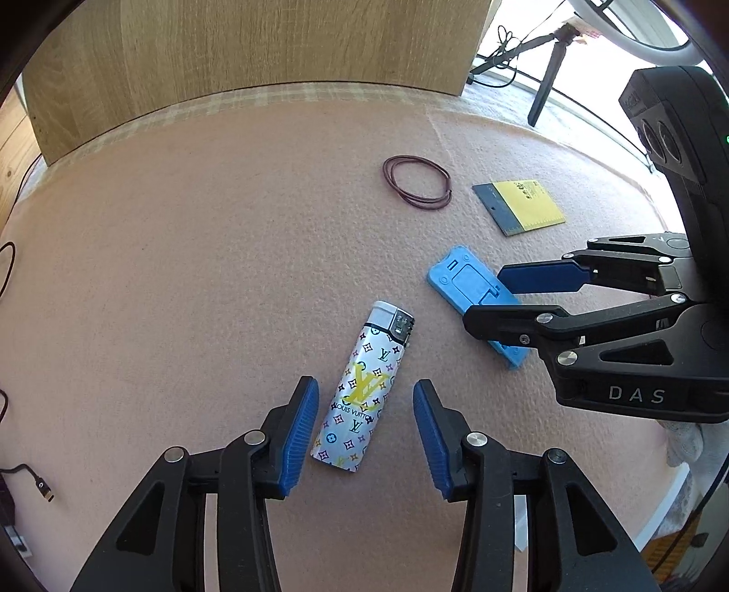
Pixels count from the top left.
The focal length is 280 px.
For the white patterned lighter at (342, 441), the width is 25 mm.
